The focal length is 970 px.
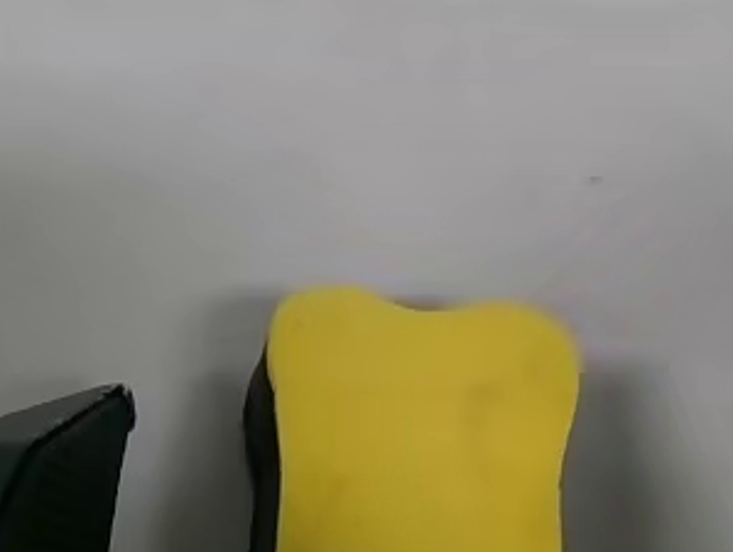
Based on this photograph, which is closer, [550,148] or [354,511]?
[354,511]

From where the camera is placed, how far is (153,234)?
12.8 cm

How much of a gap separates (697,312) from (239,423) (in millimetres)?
62

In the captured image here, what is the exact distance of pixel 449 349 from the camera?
0.350 feet

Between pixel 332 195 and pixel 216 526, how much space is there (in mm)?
48

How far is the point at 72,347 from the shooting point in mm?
119

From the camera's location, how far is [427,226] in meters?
0.13

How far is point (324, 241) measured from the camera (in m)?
0.13

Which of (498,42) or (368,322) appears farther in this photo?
(498,42)

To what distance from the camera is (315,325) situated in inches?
4.18

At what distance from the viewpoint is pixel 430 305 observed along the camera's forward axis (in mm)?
127

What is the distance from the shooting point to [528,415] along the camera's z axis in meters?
0.10

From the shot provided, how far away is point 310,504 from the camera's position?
0.10 metres

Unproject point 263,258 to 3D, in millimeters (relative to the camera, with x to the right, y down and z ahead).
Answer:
(-14, -2, 128)

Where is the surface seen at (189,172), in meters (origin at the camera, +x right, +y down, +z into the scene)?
(-0.024, -0.014, 0.133)

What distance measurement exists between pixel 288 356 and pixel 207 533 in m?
0.02

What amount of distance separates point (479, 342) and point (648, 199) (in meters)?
0.05

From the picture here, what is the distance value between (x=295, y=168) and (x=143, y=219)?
0.88 inches

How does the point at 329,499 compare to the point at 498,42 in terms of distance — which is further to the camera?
the point at 498,42

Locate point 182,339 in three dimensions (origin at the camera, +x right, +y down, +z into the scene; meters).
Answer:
(-0.023, 0.008, 0.121)

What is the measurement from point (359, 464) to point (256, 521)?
0.68 inches
